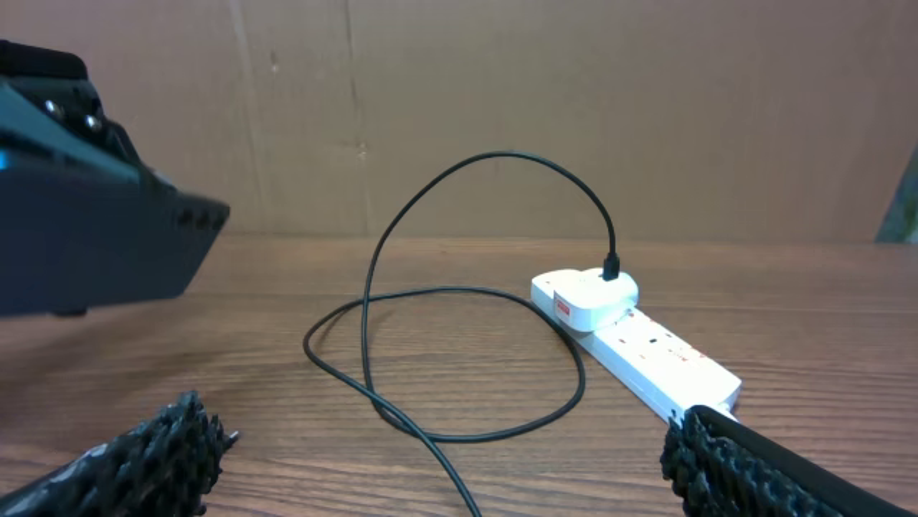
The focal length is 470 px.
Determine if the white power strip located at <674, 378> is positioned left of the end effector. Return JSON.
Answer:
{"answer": false}
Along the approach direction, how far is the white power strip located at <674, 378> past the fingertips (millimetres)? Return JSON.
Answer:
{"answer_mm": 196}
